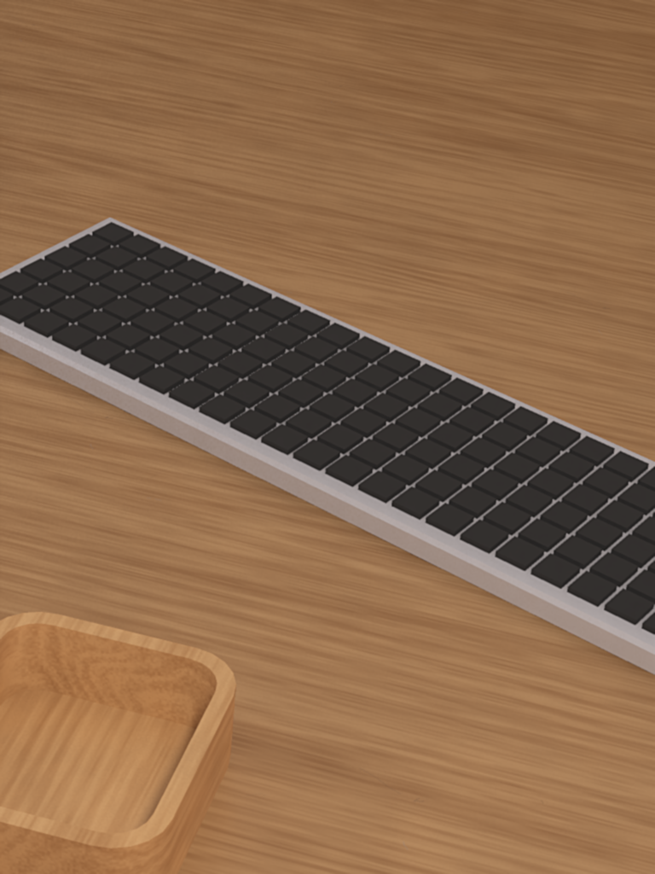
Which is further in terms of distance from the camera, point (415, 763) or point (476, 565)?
point (476, 565)

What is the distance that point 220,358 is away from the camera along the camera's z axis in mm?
1143

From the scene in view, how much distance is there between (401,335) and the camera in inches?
47.54

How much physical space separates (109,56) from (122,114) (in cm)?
8.5

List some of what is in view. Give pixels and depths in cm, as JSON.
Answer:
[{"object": "keyboard", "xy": [350, 427], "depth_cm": 110.0}]

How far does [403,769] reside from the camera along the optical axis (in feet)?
3.02

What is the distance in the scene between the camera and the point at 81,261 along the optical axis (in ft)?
3.98

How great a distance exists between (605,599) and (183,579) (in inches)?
7.34

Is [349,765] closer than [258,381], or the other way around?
[349,765]

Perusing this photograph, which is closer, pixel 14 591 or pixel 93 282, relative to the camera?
pixel 14 591

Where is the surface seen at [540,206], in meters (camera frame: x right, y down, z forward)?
(0.125, -0.136, 1.345)

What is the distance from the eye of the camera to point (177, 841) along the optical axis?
850mm

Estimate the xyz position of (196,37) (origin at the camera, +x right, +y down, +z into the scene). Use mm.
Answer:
(-86, -263, 1505)

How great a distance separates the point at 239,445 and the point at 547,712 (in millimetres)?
214

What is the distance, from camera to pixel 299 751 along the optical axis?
3.037 feet

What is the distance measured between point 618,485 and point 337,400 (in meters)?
0.14

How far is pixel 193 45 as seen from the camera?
1493 mm

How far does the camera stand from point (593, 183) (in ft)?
4.51
